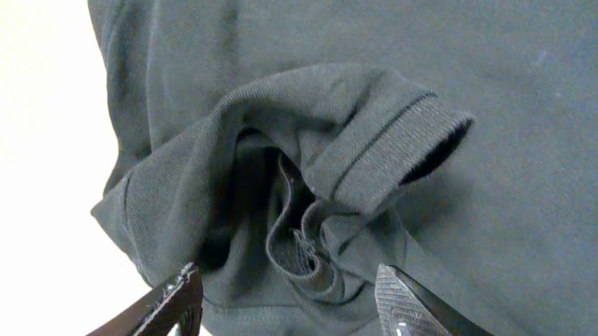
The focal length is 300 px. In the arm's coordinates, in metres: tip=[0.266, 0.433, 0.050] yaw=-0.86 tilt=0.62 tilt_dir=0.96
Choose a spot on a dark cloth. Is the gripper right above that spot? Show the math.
Dark cloth: pixel (285, 139)
Going straight down, the gripper lands at: (309, 264)
Offset right in the image ≈ -0.007 m
Offset up in the image ≈ 0.049 m
Image right, in the arm's axes = (cos(yaw), sin(yaw)) = (cos(-0.86), sin(-0.86)) = (0.652, -0.758)
Image up, in the arm's axes = (-sin(yaw), cos(yaw)) = (0.758, 0.652)
Move = offset right × image right + offset up × image up = -0.007 × (0.652, -0.758) + 0.049 × (0.758, 0.652) = (0.033, 0.037) m
Target = tip + move = (0.266, 0.433) + (0.033, 0.037) = (0.299, 0.470) m
Distance to move = √(0.033² + 0.037²) = 0.050 m
Lined up (within 0.02 m)? 0.050 ≥ 0.02, so no
